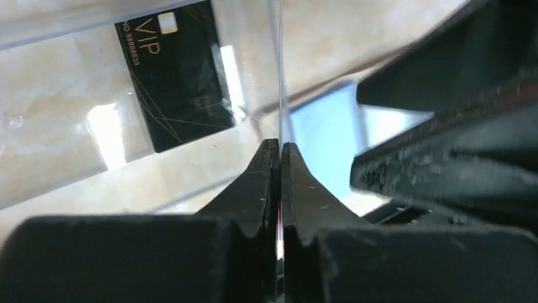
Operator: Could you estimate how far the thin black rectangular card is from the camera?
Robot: About 219mm.
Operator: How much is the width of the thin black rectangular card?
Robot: About 55mm.
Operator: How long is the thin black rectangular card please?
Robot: About 83mm.
